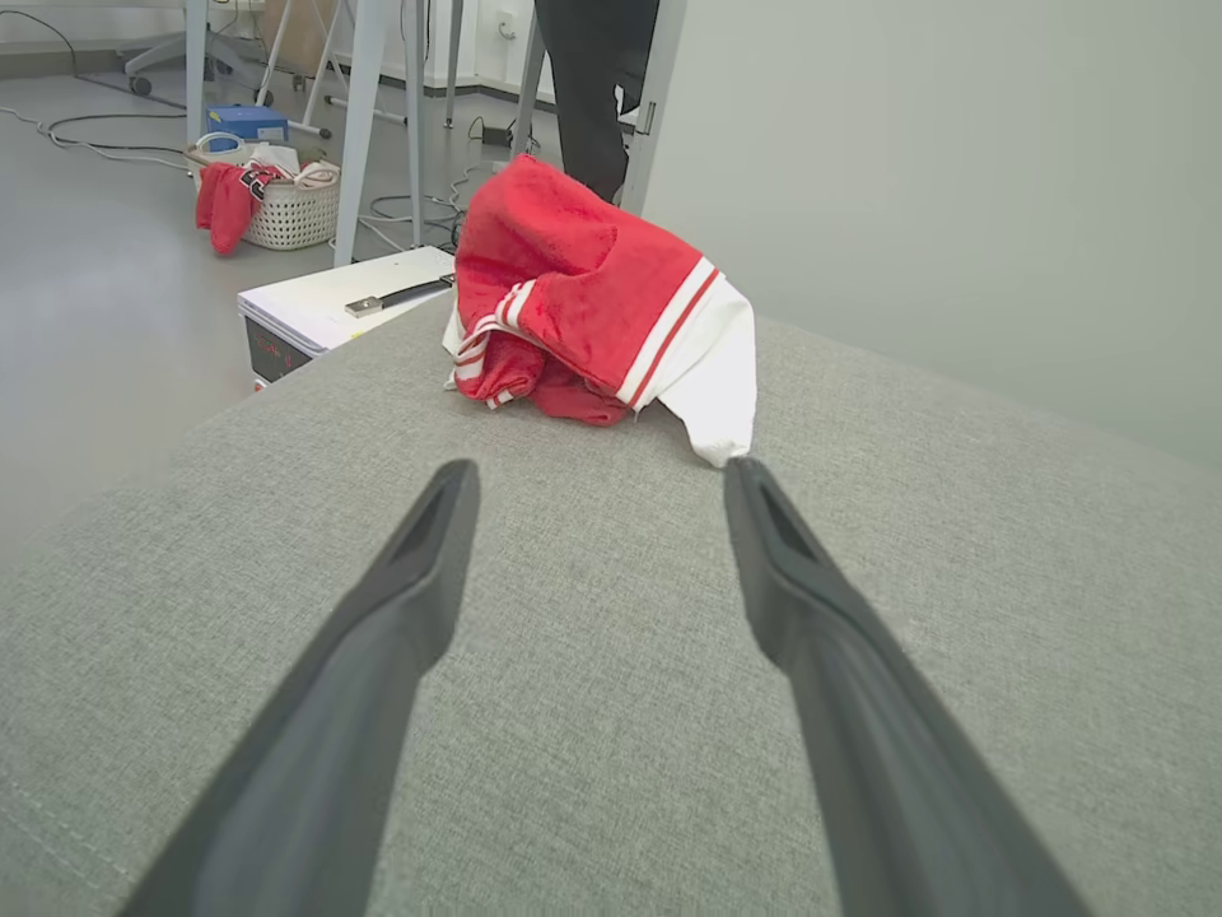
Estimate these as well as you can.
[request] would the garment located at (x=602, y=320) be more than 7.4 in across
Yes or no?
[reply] no
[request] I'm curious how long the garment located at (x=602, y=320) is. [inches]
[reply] 6.9 in
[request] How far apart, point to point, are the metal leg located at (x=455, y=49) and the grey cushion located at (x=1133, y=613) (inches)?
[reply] 104.7 in
